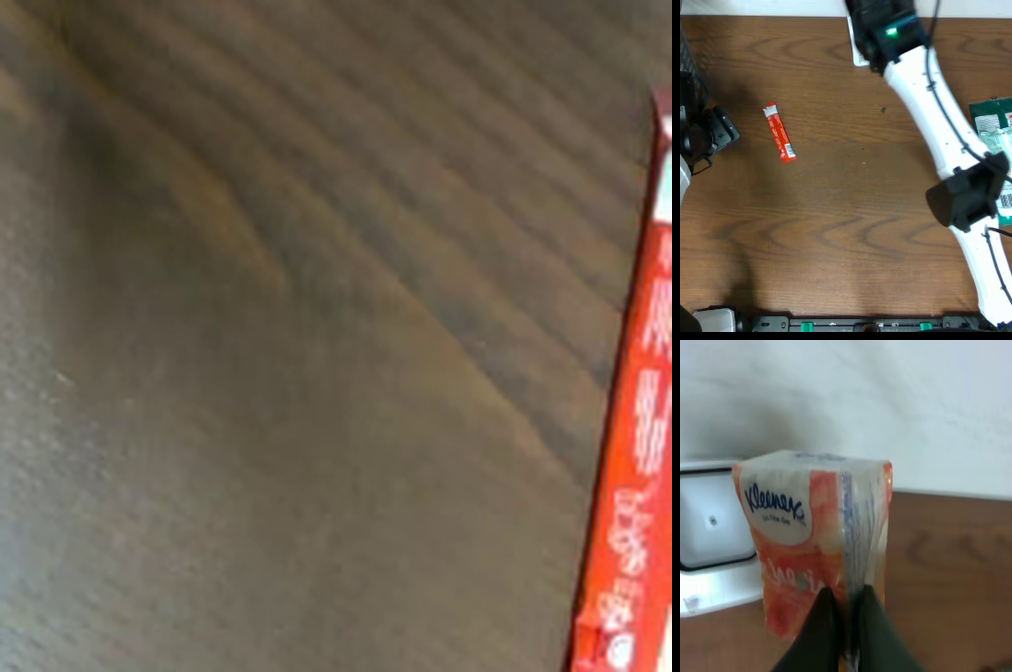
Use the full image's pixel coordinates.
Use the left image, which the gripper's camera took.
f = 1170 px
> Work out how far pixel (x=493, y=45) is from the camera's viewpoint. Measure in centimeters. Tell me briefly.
Measured from the camera, pixel (x=493, y=45) is 27.0 cm away.
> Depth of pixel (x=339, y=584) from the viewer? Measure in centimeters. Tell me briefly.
Measured from the camera, pixel (x=339, y=584) is 25.9 cm away.
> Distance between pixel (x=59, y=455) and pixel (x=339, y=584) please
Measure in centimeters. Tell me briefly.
The distance of pixel (x=59, y=455) from pixel (x=339, y=584) is about 6.8 cm.
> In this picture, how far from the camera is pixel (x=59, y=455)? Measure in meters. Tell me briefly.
The estimated depth of pixel (x=59, y=455) from the camera is 0.243 m.
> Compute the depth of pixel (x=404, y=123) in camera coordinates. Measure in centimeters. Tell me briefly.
From the viewpoint of this photo, pixel (x=404, y=123) is 26.4 cm away.
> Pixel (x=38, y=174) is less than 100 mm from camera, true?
No.
